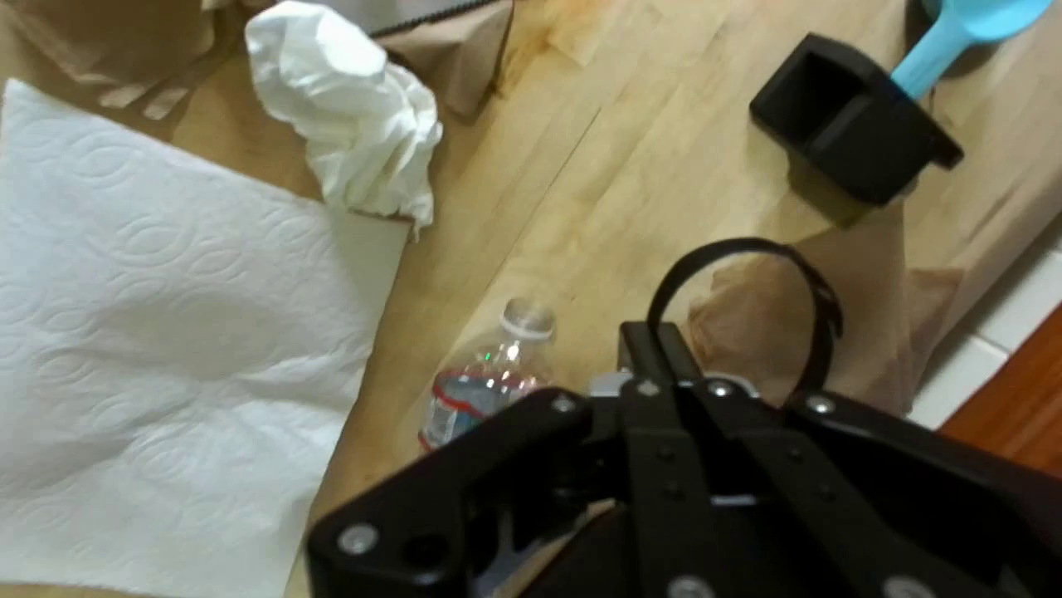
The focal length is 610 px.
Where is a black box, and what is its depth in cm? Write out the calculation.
Location: (864, 125)
Opposite edges: (781, 64), (916, 176)
Size in the image = √((916 − 781)² + (176 − 64)²) = 175 px
Physical size ≈ 8.9 cm
Distance from the camera = focal length × physical size / size in the image = 610 × 8.9 / 175 = 31.0 cm
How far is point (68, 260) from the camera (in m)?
0.266
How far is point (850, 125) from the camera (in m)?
0.289
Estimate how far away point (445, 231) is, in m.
0.313
